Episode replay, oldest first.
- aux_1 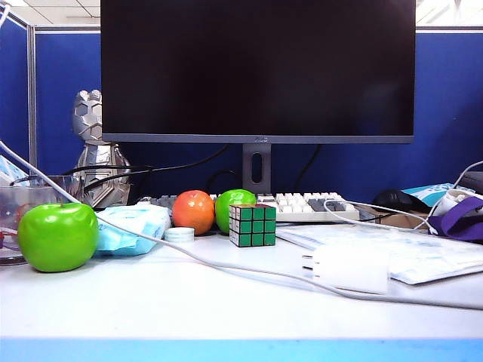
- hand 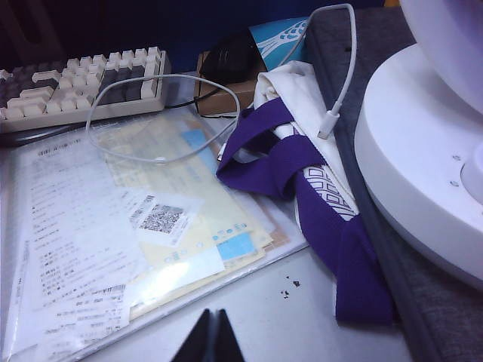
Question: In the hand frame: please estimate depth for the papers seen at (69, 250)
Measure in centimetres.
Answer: 27.5

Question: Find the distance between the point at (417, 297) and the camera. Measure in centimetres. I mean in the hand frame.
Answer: 17.5

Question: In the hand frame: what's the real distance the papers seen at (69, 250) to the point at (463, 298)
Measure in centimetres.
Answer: 26.9

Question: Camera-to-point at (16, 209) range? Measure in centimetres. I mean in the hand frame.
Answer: 33.0

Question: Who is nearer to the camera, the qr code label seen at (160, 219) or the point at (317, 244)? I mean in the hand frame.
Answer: point at (317, 244)

